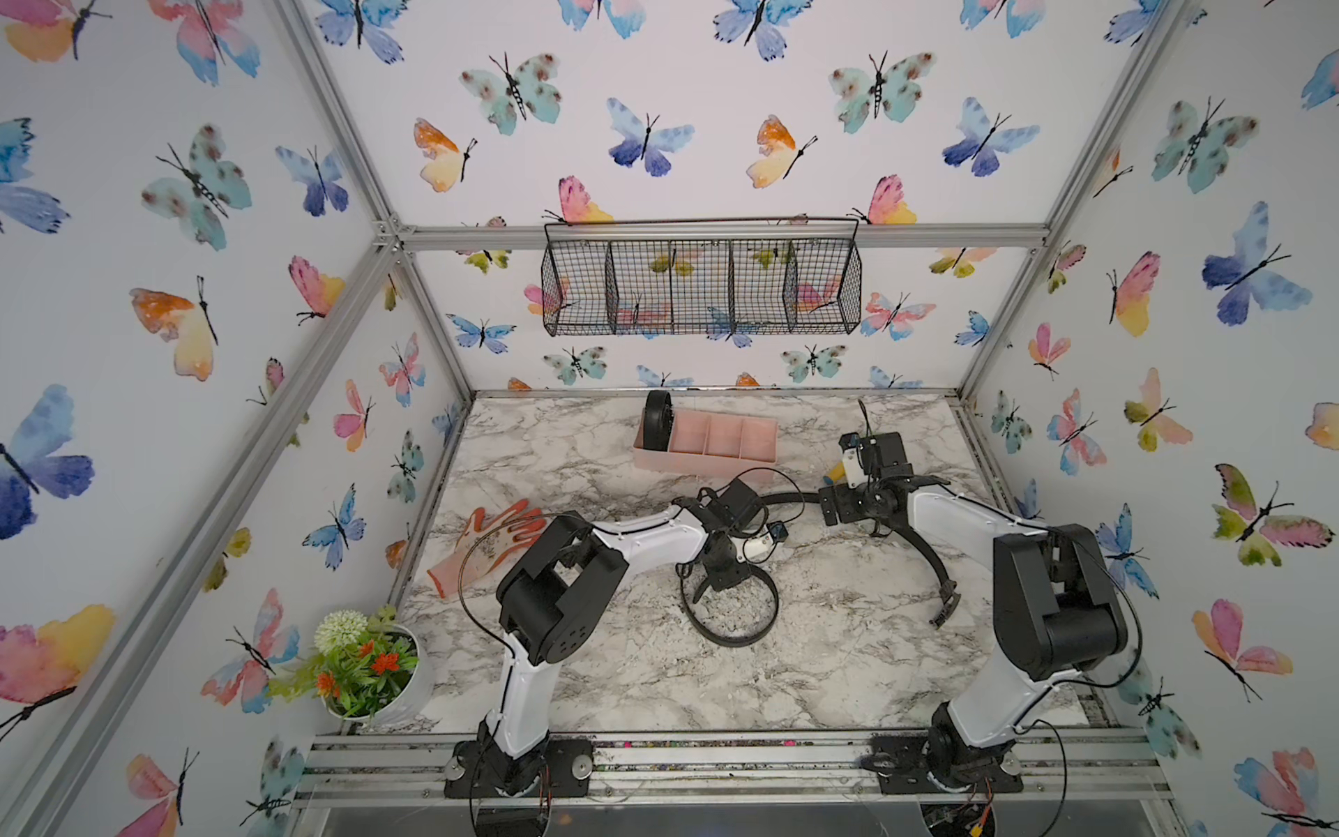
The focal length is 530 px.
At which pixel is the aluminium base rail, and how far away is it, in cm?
(796, 766), 76.6 cm
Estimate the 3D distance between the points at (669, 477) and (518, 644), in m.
0.571
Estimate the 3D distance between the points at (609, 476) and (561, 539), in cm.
55.6
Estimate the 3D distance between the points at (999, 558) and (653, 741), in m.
0.559
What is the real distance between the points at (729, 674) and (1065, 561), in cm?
50.9
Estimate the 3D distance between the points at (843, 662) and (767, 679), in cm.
12.8
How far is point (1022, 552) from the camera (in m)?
0.494
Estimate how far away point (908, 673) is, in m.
0.842
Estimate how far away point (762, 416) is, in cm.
119.5
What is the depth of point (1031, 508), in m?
1.048
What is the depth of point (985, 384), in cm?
121.4
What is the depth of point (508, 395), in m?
1.265
